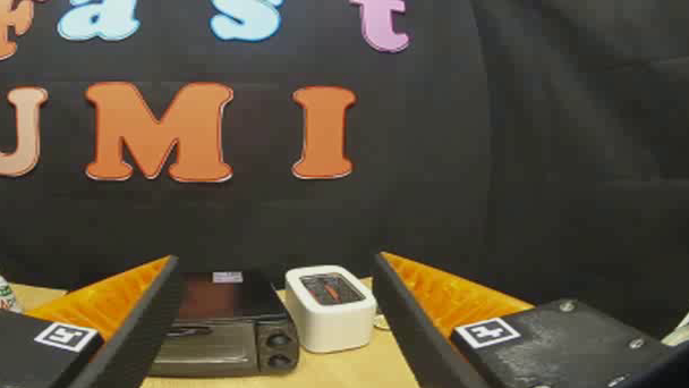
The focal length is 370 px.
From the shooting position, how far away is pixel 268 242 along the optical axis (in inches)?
37.68

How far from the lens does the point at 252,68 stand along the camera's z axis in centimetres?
86.6

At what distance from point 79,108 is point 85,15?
0.966 feet

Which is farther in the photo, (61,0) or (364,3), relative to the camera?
(364,3)

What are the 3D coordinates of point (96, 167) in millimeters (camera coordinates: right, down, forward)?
(-607, -54, 769)

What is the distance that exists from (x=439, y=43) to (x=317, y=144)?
0.557 meters

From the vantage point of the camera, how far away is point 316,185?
3.208ft

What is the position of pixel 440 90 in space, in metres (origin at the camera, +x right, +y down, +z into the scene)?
(0.308, -0.355, 1.086)

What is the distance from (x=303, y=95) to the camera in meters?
0.925

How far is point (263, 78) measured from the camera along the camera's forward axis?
0.880 metres

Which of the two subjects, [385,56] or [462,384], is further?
[385,56]

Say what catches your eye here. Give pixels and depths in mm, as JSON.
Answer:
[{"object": "white appliance", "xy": [331, 308], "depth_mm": 610}]

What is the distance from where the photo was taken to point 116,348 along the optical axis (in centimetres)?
8.0

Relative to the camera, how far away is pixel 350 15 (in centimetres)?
94.0

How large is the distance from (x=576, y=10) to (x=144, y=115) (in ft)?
4.329

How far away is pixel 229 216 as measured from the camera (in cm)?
91.2

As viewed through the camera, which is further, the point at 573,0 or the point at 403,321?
the point at 573,0

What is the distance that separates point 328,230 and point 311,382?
52.6 cm
